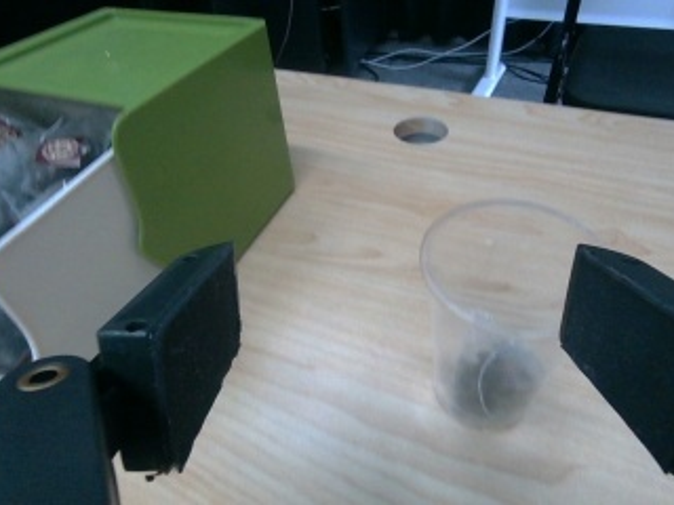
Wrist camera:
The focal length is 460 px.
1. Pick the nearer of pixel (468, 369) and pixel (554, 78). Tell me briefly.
It's pixel (468, 369).
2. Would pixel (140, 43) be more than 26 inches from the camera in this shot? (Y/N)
N
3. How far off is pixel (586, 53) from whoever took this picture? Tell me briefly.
I'd estimate 34.5 inches.
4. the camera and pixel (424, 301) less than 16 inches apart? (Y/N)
Y
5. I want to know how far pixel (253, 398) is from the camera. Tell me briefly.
Looks like 9.5 inches.
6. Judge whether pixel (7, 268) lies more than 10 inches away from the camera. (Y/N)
N
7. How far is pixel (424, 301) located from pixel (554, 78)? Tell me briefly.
~30.5 inches
